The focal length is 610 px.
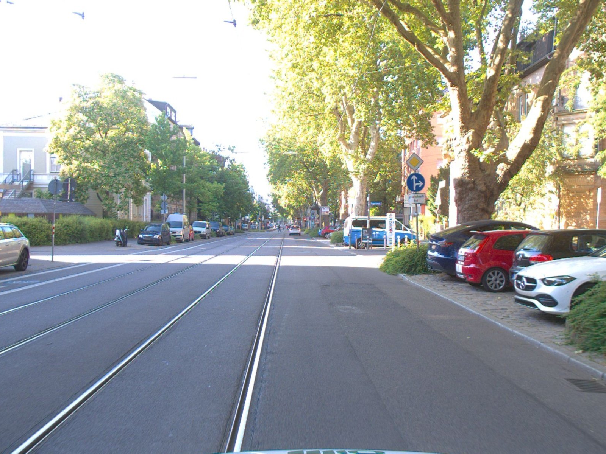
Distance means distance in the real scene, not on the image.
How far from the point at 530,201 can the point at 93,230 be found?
2984 centimetres

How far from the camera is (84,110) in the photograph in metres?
50.4

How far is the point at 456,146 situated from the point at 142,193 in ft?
139

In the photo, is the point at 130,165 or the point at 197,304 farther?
the point at 130,165

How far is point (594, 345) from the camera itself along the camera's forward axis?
25.9ft

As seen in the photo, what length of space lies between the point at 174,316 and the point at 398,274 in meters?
10.5

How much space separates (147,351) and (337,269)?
43.6 feet

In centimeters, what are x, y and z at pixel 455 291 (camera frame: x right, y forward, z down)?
(354, 1422, 143)

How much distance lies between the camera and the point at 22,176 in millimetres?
57684

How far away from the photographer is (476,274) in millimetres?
14278

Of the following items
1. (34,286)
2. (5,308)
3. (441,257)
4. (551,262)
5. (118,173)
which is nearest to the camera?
(551,262)

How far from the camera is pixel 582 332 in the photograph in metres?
8.13

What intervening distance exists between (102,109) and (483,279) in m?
43.4

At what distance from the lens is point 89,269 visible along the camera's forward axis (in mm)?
21472

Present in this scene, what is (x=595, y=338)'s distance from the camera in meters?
7.85

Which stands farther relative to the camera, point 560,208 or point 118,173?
point 118,173

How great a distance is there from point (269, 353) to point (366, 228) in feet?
105

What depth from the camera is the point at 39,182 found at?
188 feet

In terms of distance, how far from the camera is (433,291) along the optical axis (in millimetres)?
14872

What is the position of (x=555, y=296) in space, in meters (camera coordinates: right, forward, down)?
(3.98, 9.64, 1.04)

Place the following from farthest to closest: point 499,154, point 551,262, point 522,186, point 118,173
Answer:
point 118,173, point 522,186, point 499,154, point 551,262

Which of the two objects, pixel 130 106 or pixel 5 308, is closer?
pixel 5 308

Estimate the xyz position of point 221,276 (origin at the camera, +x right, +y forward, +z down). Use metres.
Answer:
(-2.39, 17.98, 1.39)
